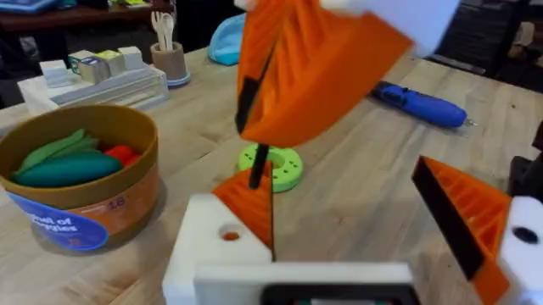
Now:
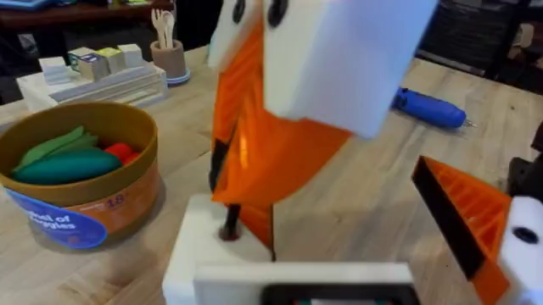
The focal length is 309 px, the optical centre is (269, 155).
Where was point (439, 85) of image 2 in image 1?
[440, 84]
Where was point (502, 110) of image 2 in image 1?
[503, 109]
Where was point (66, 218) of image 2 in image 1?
[67, 220]
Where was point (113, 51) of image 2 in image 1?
[113, 53]
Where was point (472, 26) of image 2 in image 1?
[472, 25]
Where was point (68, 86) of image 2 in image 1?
[69, 89]
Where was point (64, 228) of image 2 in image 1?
[65, 230]
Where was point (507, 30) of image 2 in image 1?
[508, 29]
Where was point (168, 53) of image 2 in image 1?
[168, 55]
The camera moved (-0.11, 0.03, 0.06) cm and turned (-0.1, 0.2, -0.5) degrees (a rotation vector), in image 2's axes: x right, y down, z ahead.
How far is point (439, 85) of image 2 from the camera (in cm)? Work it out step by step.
Same point in image 1: (440, 84)
Lens distortion: small
Without the rotation = (440, 84) rotated by (0.1, -0.2, 0.5) degrees = (439, 85)
Disparity in x = 439 - 439 = 0 px, too small to triangulate
Depth: about 75.2 cm
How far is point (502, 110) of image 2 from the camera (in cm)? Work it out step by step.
Same point in image 1: (503, 109)
Lens distortion: small
Without the rotation = (503, 109) rotated by (0.1, -0.2, 0.5) degrees = (502, 111)
Disparity in y = 111 - 110 = 1 px, too small to triangulate
Depth: about 67.4 cm
